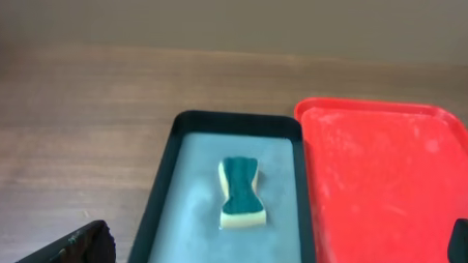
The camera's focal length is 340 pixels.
5 inches forward along the gripper axis — would that still leave it short of the sponge at (243, 211)? Reply YES or NO.
YES
The sponge at (243, 211) on the left side of the tool? Reply YES or NO.
YES
